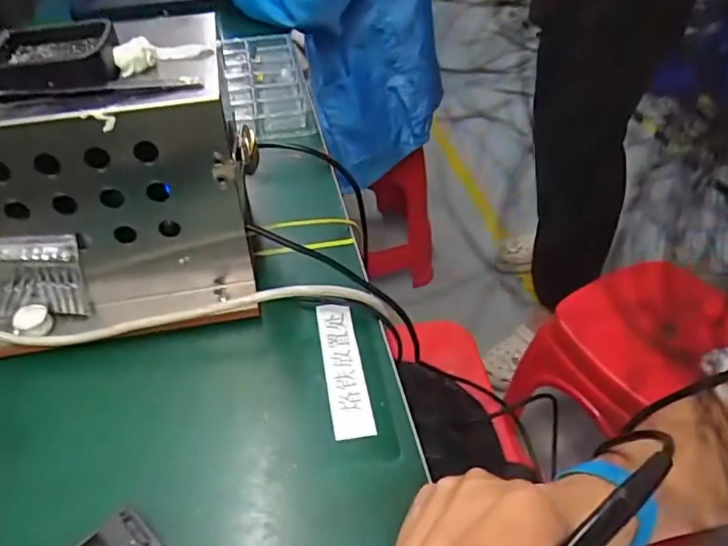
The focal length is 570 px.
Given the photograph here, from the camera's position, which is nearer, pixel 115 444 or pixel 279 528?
pixel 279 528

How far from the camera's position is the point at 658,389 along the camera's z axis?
772 millimetres

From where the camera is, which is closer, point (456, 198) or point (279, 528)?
point (279, 528)

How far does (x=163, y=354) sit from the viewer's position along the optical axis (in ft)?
1.30

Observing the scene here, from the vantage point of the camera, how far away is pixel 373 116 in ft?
3.55

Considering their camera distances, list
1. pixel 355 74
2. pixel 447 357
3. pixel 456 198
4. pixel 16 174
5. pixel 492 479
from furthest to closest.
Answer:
pixel 456 198, pixel 355 74, pixel 447 357, pixel 16 174, pixel 492 479

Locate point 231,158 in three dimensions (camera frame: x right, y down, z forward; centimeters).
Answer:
(-8.5, -7.3, 35.8)

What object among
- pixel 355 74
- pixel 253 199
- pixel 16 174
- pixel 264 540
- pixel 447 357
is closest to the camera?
pixel 264 540

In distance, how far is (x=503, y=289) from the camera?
151.7 centimetres

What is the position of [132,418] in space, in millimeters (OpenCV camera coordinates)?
(-150, 94, 359)

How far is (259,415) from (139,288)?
0.14 metres

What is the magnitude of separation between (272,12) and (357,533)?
0.75 metres

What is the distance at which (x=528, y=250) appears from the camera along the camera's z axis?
4.971 ft

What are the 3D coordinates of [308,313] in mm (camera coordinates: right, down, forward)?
(-43, 31, 433)

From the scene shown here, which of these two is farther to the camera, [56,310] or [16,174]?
[56,310]

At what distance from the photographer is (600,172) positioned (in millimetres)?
1339

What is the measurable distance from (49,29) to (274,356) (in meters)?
0.27

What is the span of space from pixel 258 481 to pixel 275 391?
0.07 metres

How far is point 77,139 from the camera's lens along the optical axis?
0.33 metres

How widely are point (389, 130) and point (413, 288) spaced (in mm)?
506

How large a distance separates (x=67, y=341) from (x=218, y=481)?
6.03 inches

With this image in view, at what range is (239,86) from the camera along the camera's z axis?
670mm

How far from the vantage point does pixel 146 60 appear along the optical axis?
362 mm
